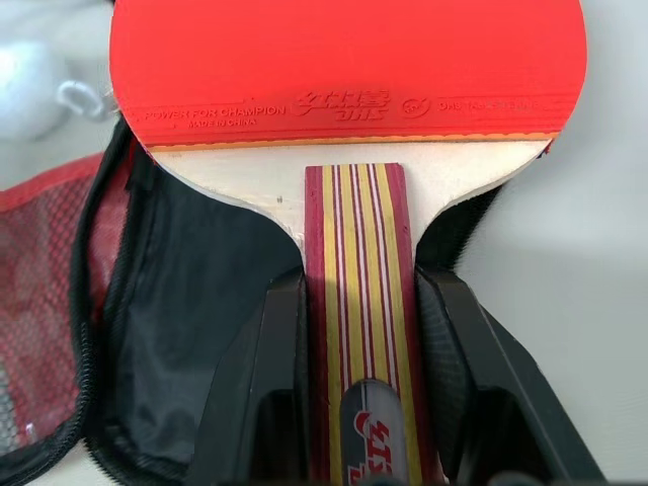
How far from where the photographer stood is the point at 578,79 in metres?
0.112

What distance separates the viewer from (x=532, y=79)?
0.364ft

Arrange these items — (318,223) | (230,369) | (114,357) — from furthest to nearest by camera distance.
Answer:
(114,357) > (318,223) > (230,369)

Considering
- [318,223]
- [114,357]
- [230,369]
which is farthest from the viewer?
[114,357]

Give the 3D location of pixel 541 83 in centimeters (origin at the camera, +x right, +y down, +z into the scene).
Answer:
(6.3, -4.5, 11.1)

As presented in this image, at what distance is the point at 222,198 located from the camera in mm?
109

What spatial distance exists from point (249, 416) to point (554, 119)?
108 millimetres

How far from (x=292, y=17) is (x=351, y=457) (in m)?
0.115

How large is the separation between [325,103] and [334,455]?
8.7 cm

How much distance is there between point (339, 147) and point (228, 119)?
3.3cm

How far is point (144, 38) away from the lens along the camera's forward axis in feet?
0.388

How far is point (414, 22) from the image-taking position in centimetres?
11.5

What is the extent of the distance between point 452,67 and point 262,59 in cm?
5.4

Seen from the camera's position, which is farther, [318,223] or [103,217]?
[103,217]

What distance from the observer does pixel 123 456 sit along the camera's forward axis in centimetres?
13.0

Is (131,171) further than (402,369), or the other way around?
(131,171)

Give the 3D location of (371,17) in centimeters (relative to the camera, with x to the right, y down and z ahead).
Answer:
(1.5, -6.6, 11.5)

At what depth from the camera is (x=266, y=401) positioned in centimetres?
5.9

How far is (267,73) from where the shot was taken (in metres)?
0.115

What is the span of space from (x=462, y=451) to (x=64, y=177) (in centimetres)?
18.1

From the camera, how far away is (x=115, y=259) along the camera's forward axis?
0.504 feet

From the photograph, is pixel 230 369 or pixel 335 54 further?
pixel 335 54

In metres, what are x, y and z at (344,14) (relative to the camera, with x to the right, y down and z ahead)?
(0.008, -0.067, 0.116)
